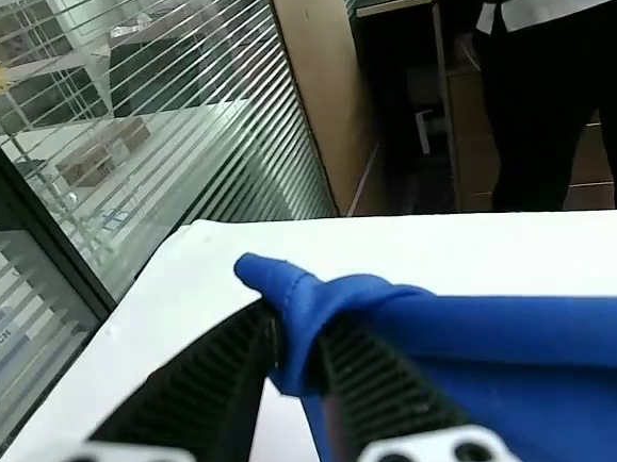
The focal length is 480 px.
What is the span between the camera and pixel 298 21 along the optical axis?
1.353 meters

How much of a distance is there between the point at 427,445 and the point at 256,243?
0.648 m

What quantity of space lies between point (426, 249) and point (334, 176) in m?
0.986

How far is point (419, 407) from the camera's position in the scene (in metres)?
0.087

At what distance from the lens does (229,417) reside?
87 millimetres

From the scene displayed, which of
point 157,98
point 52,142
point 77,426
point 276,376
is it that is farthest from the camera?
point 157,98

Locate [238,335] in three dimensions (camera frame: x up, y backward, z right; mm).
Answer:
(-24, -110, -16)

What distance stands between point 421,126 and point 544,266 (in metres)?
1.634

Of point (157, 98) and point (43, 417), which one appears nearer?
point (43, 417)

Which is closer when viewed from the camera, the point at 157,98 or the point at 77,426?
the point at 77,426

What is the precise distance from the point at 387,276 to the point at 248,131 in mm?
685

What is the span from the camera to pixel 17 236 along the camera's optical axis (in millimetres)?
592

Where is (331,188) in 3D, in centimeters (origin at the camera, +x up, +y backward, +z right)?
(13.6, -155.4, 7.6)

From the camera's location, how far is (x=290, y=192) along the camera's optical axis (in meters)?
1.328

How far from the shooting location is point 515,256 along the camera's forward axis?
1.808 ft

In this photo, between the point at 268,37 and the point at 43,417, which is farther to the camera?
the point at 268,37

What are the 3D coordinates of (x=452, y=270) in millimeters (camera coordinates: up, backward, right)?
(-47, -559, 168)

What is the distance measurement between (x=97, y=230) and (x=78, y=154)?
0.112 metres

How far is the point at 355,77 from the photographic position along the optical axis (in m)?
1.779

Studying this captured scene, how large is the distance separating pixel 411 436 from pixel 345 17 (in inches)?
71.13

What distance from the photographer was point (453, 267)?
0.564m

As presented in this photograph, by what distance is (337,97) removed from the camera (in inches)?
63.38

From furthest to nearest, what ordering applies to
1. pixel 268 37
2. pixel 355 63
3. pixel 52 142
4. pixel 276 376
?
pixel 355 63, pixel 268 37, pixel 52 142, pixel 276 376
